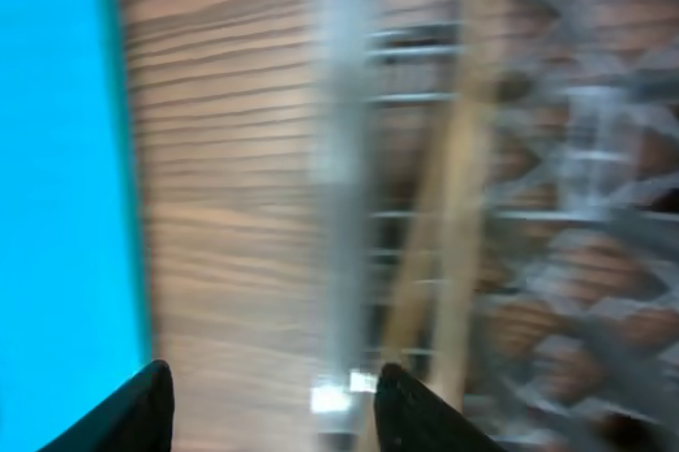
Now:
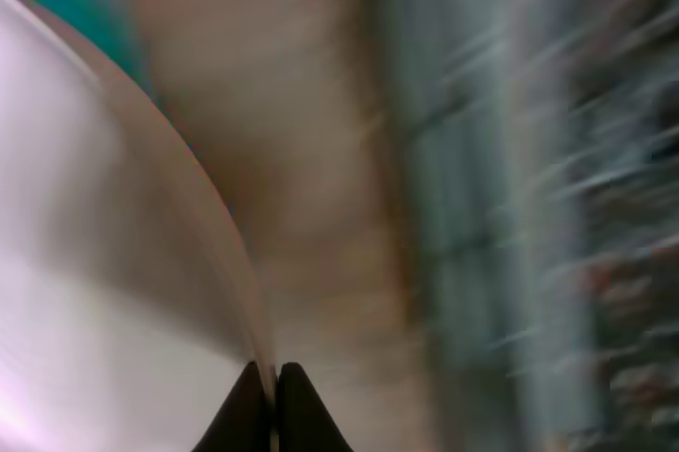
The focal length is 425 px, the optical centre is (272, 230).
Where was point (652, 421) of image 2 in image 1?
out of view
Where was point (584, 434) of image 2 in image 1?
out of view
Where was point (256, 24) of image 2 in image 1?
out of view
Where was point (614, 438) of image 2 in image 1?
out of view
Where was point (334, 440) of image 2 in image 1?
on the gripper
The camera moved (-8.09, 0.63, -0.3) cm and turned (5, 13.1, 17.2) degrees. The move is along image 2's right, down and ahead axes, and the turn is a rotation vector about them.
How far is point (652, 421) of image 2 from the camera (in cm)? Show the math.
Same point in image 1: out of view, so can't triangulate
Depth: about 25.1 cm
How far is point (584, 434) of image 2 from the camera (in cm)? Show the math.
Same point in image 1: out of view, so can't triangulate
Depth: about 25.5 cm
